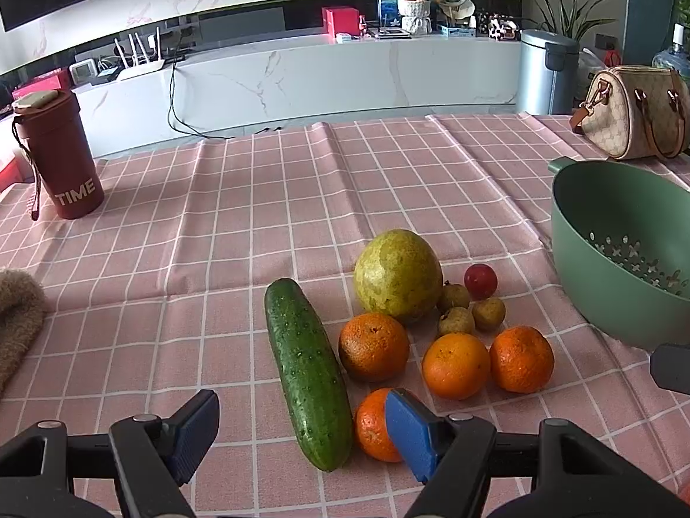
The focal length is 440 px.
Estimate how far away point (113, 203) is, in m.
0.522
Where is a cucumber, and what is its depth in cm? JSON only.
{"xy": [310, 374], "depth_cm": 26.1}
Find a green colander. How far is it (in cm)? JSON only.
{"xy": [646, 260], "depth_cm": 34.1}
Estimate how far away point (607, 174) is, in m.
0.337
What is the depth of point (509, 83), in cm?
168.0
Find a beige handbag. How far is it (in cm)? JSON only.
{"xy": [637, 109], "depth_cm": 44.5}
